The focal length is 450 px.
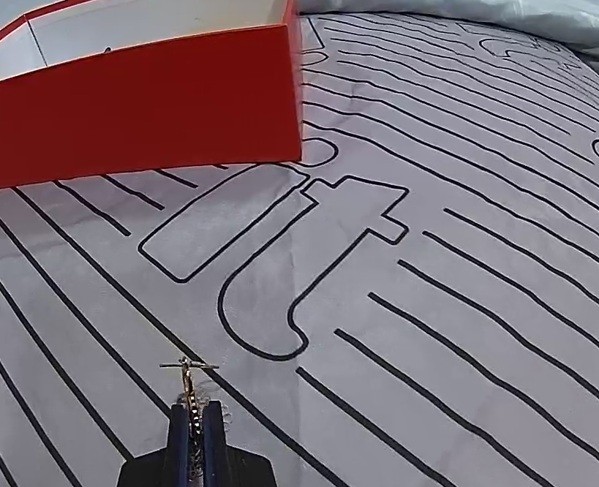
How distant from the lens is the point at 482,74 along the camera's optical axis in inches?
10.75

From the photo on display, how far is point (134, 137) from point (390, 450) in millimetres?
168

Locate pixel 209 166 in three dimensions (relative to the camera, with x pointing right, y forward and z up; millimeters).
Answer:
(-41, 210, 37)

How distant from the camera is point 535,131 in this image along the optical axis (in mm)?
224

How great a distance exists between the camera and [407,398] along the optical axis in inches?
5.04

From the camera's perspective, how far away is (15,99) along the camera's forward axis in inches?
6.91

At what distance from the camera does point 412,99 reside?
9.69 inches

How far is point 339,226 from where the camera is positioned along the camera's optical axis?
0.583ft

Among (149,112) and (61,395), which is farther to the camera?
(149,112)

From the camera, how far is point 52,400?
0.129 m

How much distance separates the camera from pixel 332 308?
151 mm

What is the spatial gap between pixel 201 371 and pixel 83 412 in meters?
0.042

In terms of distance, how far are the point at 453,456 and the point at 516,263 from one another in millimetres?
80

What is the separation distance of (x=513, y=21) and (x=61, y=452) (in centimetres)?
44.8

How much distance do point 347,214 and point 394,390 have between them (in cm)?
7.6

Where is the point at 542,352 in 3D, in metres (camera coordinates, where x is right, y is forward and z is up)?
(0.084, 0.135, -0.032)

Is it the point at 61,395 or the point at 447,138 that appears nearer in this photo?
the point at 61,395

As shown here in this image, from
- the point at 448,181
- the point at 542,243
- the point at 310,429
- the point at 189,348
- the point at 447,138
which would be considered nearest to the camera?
the point at 310,429

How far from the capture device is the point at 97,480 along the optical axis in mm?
111

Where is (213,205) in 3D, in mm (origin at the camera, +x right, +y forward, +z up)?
(-36, 190, 17)

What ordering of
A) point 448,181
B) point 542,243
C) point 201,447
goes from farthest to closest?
point 448,181, point 542,243, point 201,447

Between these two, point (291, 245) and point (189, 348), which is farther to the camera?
point (291, 245)
